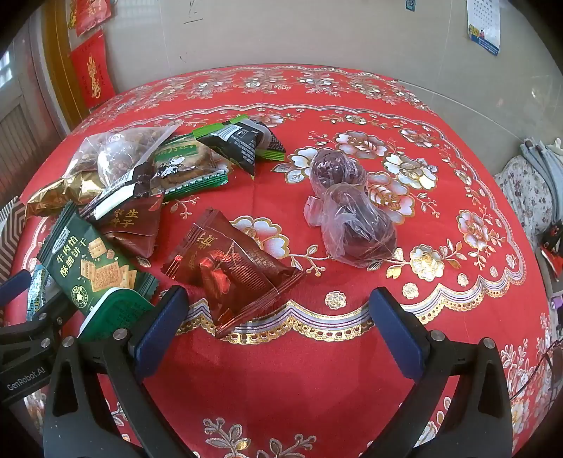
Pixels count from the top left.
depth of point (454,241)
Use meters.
0.134 meters
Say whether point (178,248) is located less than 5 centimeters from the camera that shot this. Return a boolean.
false
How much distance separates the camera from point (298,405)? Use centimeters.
8.1 centimeters
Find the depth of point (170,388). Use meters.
0.081 meters
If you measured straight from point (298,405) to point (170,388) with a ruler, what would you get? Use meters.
0.067 meters
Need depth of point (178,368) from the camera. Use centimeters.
8.9 centimeters
